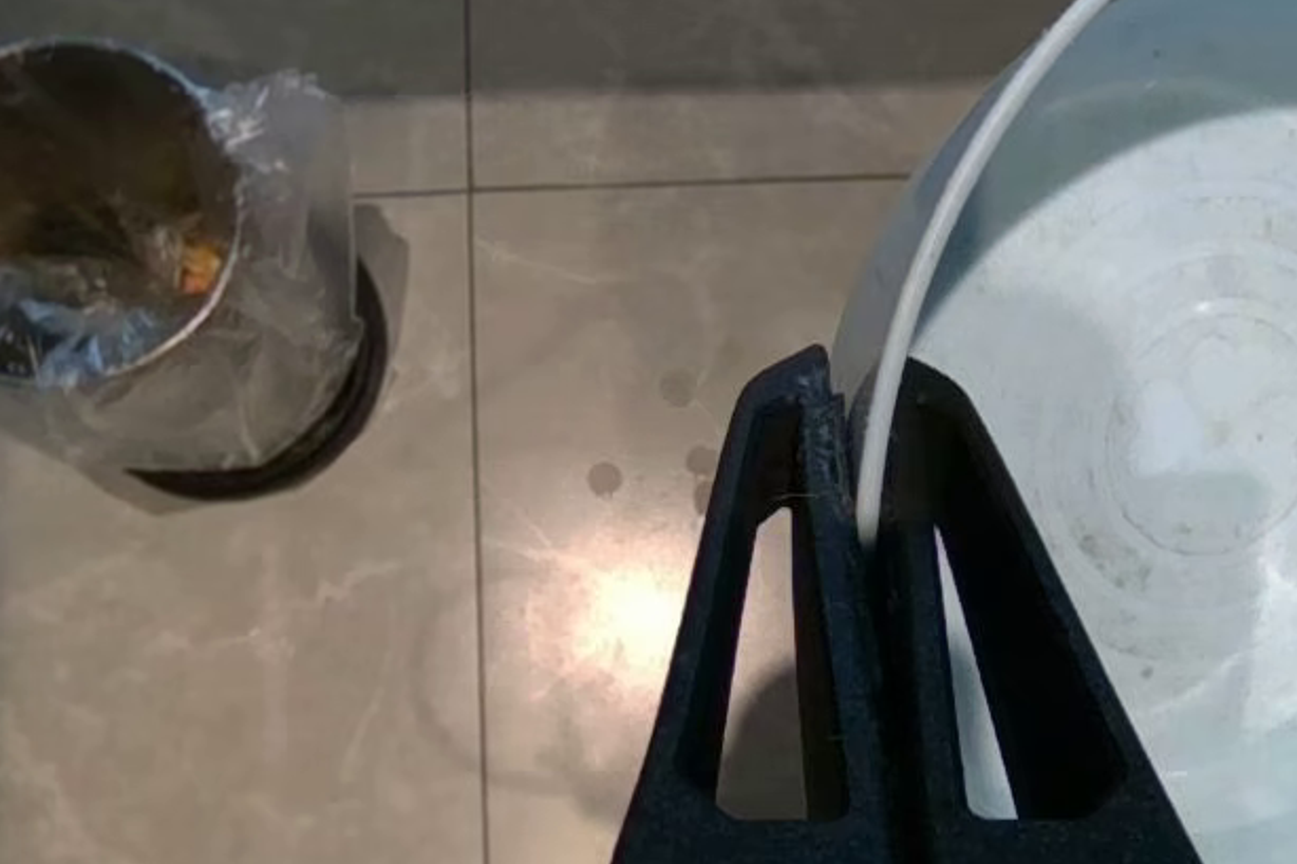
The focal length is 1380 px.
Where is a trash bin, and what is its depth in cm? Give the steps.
Pixel: (58, 227)
Endpoints: (107, 471), (118, 44)
Apparent span = sqrt((118 - 107)^2 + (471 - 44)^2) = 427 px
True span ≈ 23.8 cm
Depth = focal length * true span / apparent span = 1380 * 23.8 / 427 = 76.9 cm
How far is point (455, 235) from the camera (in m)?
1.013
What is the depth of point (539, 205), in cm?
102.0
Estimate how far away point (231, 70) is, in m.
1.017
